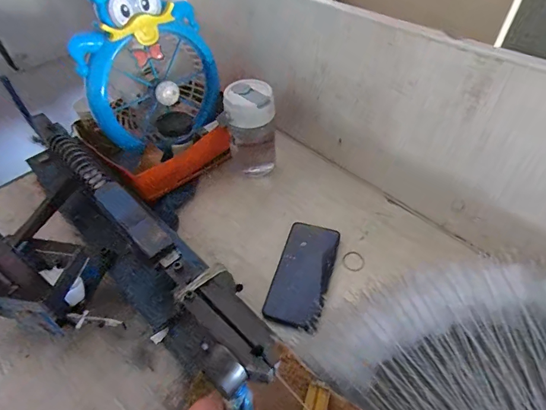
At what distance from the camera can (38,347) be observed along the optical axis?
0.471 m

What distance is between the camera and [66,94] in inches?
37.04

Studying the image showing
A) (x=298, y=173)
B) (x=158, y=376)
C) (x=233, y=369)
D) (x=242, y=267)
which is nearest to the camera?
(x=233, y=369)

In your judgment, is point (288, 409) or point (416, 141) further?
point (416, 141)

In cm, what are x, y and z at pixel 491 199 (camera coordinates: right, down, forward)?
(29.5, -0.8, 48.6)

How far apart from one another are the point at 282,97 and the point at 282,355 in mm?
440

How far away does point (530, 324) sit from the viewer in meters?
0.384

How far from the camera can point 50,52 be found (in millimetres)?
824

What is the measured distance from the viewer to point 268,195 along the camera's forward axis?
0.614 meters

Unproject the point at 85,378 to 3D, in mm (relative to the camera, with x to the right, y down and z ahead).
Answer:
(-236, 218, 452)

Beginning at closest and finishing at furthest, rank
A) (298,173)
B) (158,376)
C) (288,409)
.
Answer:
1. (288,409)
2. (158,376)
3. (298,173)

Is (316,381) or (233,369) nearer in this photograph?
(233,369)

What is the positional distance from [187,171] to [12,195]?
331 millimetres

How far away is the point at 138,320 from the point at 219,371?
23.5cm

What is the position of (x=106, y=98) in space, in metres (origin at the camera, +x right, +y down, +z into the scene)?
(-0.263, -0.168, 0.567)

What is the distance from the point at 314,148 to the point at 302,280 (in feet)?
0.847

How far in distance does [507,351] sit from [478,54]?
322 millimetres

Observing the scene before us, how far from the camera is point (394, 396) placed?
1.193 ft

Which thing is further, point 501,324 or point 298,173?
point 298,173

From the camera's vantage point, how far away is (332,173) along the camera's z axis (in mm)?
644

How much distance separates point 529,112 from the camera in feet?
1.300

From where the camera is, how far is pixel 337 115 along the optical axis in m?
0.602

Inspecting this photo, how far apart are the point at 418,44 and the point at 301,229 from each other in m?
0.297
